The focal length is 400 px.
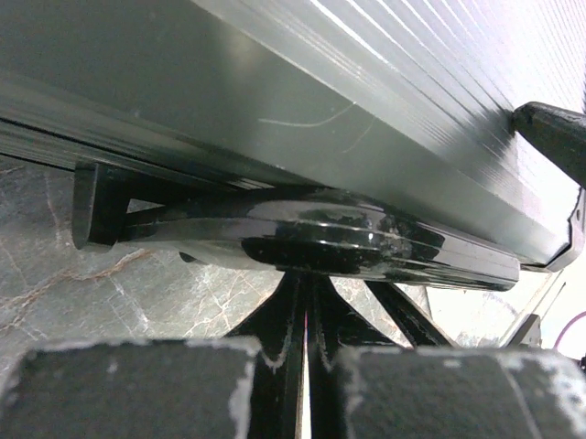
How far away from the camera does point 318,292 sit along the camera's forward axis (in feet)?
0.355

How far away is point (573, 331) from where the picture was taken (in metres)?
0.650

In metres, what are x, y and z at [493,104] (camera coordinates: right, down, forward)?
(0.059, -0.034, 0.113)

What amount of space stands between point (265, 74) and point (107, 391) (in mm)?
40

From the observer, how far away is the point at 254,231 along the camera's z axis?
0.218 ft

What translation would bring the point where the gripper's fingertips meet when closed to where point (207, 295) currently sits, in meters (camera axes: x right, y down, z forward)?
(-0.040, 0.012, 0.012)

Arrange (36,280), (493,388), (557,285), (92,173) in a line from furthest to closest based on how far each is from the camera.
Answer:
(557,285) → (36,280) → (92,173) → (493,388)

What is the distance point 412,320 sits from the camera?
0.354 feet

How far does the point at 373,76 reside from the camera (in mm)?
68

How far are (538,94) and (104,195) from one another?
159 millimetres

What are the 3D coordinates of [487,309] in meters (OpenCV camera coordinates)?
(0.196, 0.091, 0.387)

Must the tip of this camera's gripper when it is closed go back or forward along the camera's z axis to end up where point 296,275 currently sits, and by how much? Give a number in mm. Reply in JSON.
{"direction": "back", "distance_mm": 24}

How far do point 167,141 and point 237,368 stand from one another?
0.036 metres

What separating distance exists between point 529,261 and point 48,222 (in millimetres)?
188

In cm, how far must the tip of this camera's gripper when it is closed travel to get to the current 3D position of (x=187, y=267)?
4.6

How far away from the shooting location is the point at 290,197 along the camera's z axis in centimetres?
6.8

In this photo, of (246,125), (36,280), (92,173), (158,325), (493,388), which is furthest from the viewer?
(158,325)

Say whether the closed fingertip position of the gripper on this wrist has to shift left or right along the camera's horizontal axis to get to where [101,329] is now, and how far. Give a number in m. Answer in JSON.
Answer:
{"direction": "left", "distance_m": 0.069}

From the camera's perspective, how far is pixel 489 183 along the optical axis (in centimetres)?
10.7

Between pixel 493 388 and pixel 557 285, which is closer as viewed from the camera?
pixel 493 388

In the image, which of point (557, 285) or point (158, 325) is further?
point (557, 285)

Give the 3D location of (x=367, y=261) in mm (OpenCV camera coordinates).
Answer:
(14, 8, 71)

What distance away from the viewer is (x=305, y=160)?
65 mm

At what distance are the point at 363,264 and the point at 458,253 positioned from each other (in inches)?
1.44

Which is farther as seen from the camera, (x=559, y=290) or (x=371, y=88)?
(x=559, y=290)

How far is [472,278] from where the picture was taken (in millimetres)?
110

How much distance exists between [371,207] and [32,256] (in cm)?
10.3
